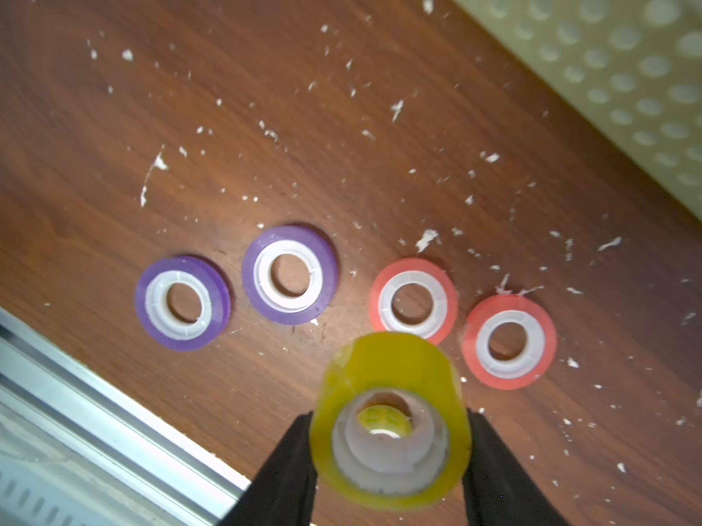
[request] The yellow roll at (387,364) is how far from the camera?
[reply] Around 9cm
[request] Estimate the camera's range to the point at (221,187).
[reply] Around 18cm
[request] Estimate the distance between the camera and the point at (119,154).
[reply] Around 19cm
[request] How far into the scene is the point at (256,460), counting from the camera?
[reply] Around 20cm
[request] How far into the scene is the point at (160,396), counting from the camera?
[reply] Around 20cm
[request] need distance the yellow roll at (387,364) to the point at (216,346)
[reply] Around 15cm
